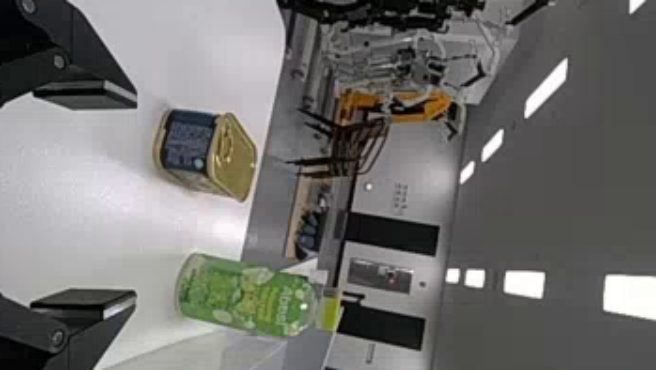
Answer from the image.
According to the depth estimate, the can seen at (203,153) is 0.30 m from the camera.
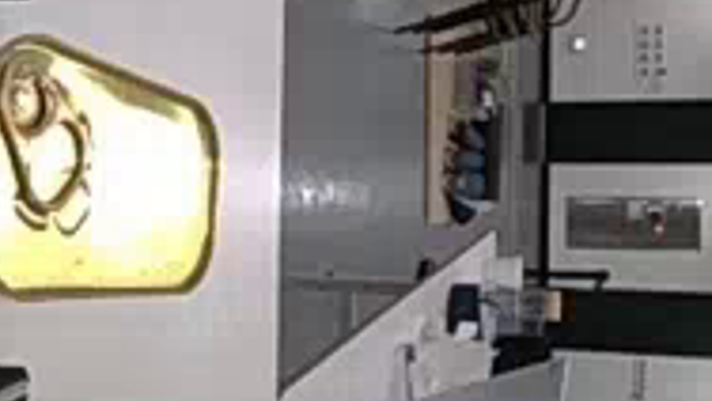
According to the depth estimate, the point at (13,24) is 0.24 m from the camera.
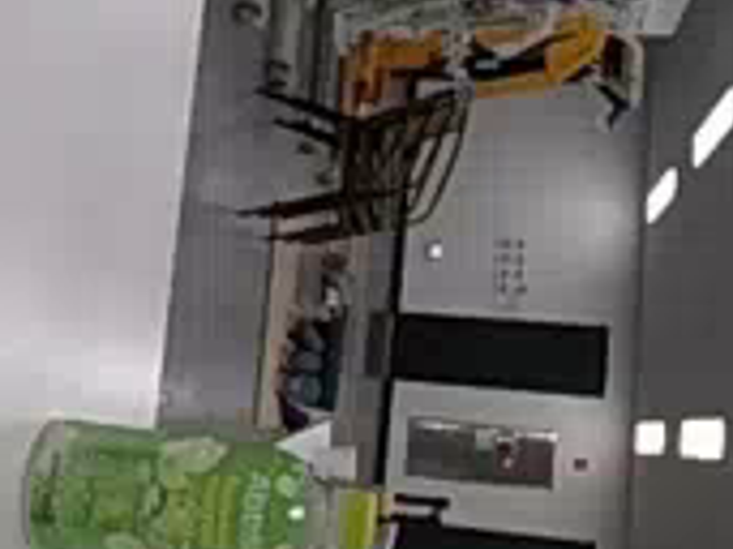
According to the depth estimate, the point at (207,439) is 0.41 m from the camera.
